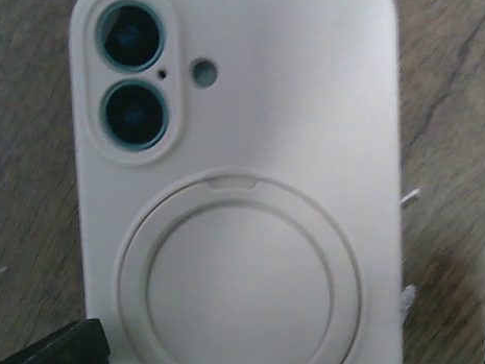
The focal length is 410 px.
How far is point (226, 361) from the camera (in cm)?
9.6
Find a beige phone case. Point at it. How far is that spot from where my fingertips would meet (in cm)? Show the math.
Where the fingertips would meet: at (296, 342), depth ~ 9.5 cm
Beige phone case: at (237, 200), depth ~ 9.3 cm
Ahead = object depth - fingertip depth = 9.3 - 9.5 = -0.2 cm
Right of the fingertips ~ -1.3 cm
Down from the fingertips ~ -3.3 cm
Straight-line distance = sqrt(ahead**2 + right**2 + down**2) = sqrt((-0.2)**2 + (-1.3)**2 + (-3.3)**2) = 3.6 cm
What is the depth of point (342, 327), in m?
0.095
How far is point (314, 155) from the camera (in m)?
0.092
